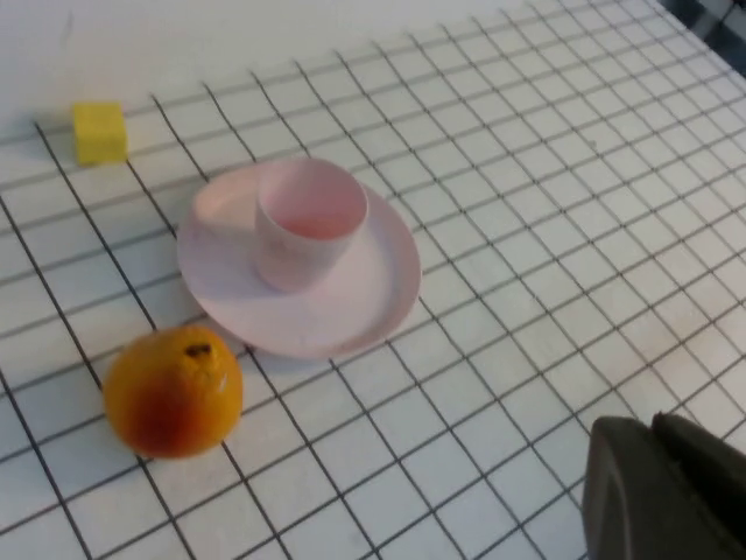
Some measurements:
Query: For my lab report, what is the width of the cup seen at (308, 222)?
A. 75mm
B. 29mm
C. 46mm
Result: A
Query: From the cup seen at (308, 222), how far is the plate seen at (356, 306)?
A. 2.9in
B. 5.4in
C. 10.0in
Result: A
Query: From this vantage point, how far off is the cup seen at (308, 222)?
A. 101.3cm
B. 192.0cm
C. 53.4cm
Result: C
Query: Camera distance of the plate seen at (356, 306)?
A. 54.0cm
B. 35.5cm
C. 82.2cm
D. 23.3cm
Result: A
